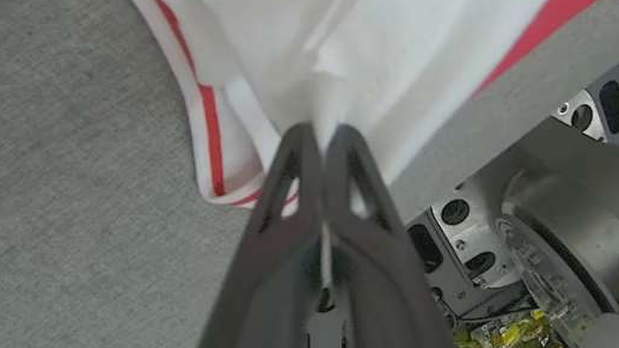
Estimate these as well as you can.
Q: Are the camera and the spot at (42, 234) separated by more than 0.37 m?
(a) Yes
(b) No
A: (b)
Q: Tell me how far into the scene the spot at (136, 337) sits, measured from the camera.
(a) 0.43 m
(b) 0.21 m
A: (b)
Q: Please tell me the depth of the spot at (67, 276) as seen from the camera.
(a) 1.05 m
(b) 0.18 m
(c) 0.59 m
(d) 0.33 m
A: (b)
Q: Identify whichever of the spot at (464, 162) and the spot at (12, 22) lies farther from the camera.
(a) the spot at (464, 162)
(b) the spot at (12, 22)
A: (a)
